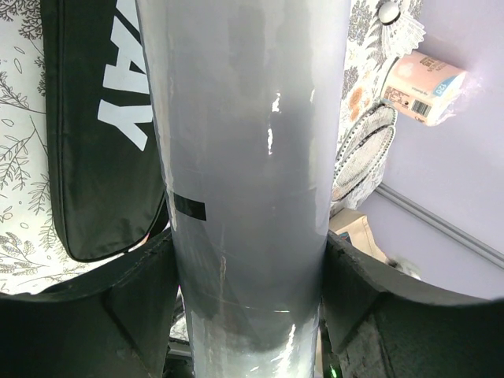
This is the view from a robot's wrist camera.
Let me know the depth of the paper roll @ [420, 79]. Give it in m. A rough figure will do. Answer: Close to 0.54 m.
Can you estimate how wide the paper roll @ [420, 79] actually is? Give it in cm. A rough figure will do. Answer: About 12 cm across.
